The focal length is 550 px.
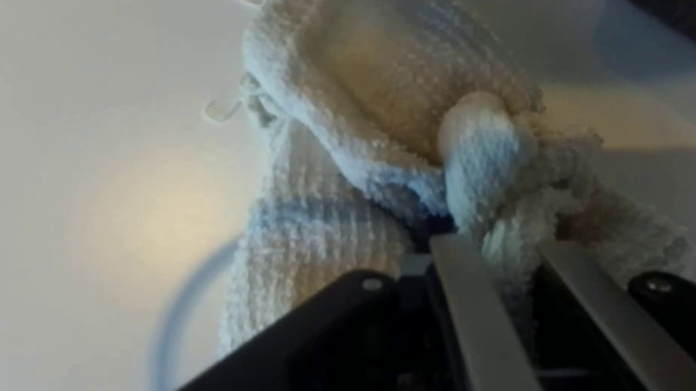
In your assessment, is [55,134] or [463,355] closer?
[463,355]

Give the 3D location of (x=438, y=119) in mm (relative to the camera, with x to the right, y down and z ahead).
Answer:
(24, -20, 144)

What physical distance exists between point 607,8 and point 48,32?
0.197 metres

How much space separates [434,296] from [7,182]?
169 millimetres

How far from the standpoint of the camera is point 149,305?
0.200m

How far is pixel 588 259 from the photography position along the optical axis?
0.373 ft

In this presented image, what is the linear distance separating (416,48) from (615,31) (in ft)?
0.278

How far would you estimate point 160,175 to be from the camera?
0.653 feet

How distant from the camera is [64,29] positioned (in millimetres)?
201

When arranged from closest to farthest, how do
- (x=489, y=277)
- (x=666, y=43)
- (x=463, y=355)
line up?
(x=463, y=355)
(x=489, y=277)
(x=666, y=43)

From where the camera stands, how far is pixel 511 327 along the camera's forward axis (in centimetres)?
9.1

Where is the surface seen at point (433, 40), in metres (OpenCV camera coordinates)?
(0.023, -0.042, 0.148)

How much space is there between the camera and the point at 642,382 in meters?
0.077

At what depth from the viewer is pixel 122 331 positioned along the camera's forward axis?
0.658 ft

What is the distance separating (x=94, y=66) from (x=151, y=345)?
100 millimetres

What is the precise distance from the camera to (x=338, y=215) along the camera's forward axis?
140mm

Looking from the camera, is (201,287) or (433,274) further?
(201,287)

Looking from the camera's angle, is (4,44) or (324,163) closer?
(324,163)

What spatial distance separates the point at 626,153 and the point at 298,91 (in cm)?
11.8

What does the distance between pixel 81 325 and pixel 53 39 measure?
0.102 metres

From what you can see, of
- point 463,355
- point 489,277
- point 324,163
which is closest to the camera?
point 463,355

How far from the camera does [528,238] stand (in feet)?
0.407

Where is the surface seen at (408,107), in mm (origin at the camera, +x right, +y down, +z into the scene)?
(16, -23, 144)
